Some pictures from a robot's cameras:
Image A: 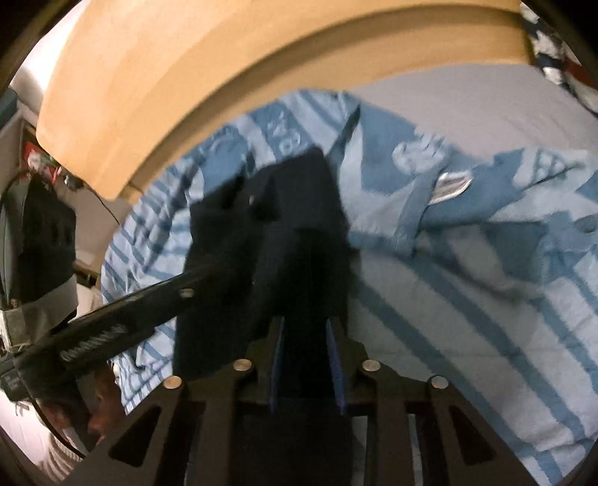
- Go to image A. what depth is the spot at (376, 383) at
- approximately 7 cm
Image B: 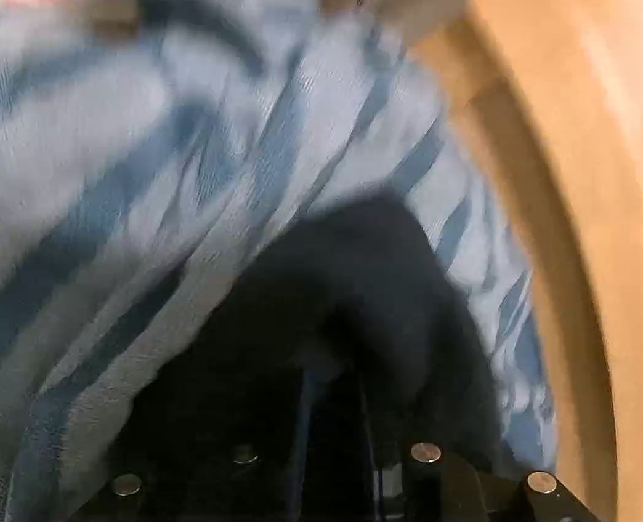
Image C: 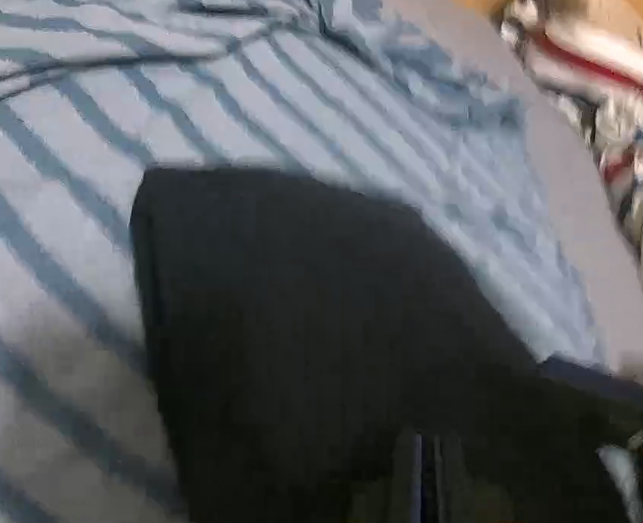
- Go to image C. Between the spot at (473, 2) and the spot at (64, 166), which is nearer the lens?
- the spot at (64, 166)
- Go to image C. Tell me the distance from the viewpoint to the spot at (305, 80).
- approximately 36 cm
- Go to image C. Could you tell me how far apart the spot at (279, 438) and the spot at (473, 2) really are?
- approximately 78 cm
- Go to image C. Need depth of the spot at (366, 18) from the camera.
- approximately 41 cm
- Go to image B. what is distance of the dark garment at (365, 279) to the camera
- approximately 15 cm
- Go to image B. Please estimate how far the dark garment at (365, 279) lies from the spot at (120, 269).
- approximately 9 cm
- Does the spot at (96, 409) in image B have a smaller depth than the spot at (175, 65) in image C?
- yes
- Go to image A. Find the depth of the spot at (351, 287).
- approximately 17 cm
